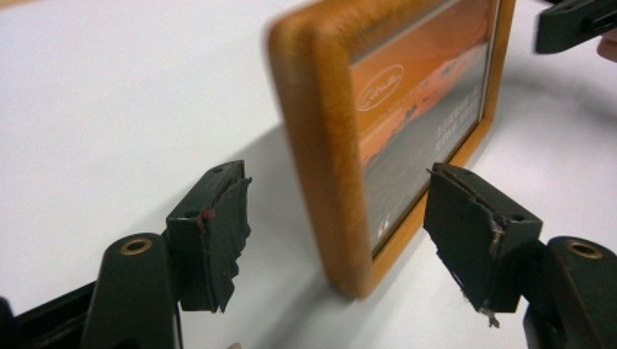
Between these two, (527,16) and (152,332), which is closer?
(152,332)

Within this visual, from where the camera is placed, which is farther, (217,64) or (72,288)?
(217,64)

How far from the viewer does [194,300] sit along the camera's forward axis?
0.075 metres

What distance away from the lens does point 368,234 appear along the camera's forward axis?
0.122 m

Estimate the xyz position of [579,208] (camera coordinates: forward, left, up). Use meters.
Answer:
(0.202, -0.177, -0.023)

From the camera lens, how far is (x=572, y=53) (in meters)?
0.336

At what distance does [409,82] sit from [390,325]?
0.108m

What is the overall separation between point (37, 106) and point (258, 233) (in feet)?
0.551

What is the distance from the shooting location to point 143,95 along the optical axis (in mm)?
218

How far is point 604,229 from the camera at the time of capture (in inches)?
7.65

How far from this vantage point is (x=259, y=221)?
16.9 centimetres

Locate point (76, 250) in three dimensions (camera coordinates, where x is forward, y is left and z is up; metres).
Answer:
(0.148, 0.110, -0.037)

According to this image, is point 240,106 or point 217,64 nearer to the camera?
point 240,106

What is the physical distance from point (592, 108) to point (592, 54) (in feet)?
0.371

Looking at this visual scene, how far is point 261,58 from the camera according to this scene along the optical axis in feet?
0.852

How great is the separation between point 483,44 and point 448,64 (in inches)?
1.99

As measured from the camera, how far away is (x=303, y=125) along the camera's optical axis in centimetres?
8.3

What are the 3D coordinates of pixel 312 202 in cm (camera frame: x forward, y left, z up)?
(10.0, -0.2, -0.9)

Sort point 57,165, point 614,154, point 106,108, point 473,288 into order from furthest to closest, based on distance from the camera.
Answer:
point 614,154
point 106,108
point 57,165
point 473,288

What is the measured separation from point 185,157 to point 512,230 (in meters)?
0.170

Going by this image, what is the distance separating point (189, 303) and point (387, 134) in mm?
85

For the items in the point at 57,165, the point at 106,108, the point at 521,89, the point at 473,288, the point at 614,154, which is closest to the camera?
the point at 473,288

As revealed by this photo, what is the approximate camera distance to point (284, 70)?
88 millimetres
